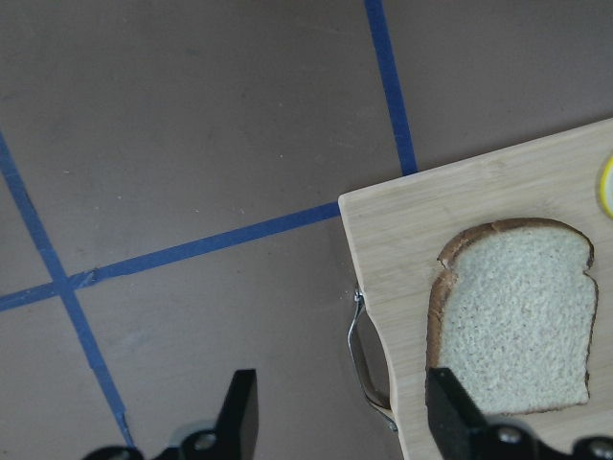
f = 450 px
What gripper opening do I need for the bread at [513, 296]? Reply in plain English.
The real width of the bread at [513, 296] is roughly 10.8 centimetres.
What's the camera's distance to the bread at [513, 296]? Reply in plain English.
The bread at [513, 296] lies at roughly 28.3 centimetres from the camera.
